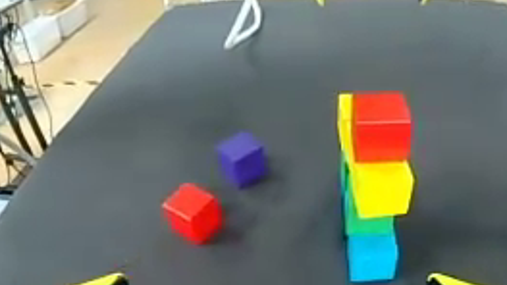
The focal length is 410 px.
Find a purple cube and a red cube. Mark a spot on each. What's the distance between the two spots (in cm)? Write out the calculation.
Purple cube: pixel (243, 156), depth ≈ 33.6 cm
Red cube: pixel (191, 210), depth ≈ 29.1 cm
Offset in the image plane ≈ 5.1 cm
Depth offset = 33.6 − 29.1 = 4.5 cm
Straight-line distance = √(offset in the image plane² + depth offset²) = √(5.1² + 4.5²) = 6.8 cm
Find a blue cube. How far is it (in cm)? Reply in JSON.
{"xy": [371, 253], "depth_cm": 25.4}
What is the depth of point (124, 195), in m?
0.348
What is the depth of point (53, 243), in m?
0.302
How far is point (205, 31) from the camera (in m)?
0.635
